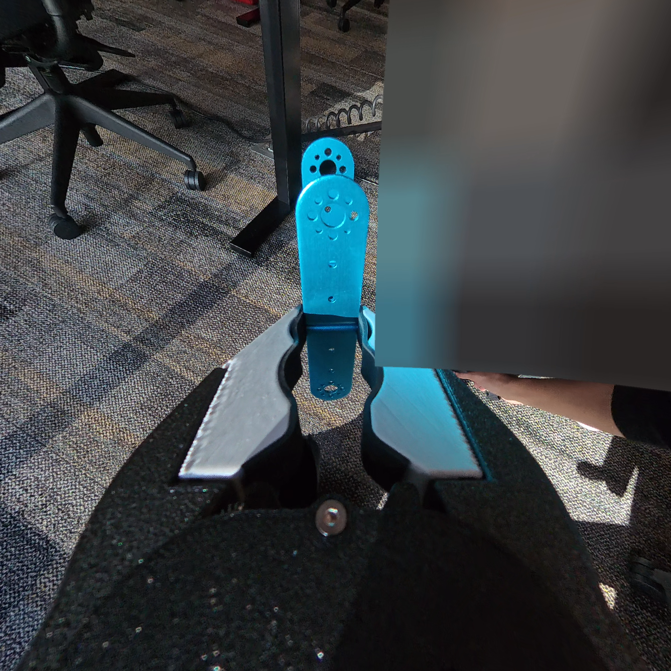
The spot at x=376, y=468 or the spot at x=26, y=573, farther from camera? The spot at x=26, y=573.
Looking at this photo, would you say the spot at x=311, y=135 is nearer to the camera than the spot at x=171, y=389? no
Which one is more distant from the lens: the spot at x=376, y=407 or the spot at x=58, y=267? Farther: the spot at x=58, y=267
Report the depth value at the spot at x=651, y=573. I need it in inches. Roughly is fine. 22 in from the camera.
Based on this photo, what's the distance between the spot at x=58, y=267 and the spot at x=26, y=573? I need it in inches. Roughly is fine. Around 27 in.
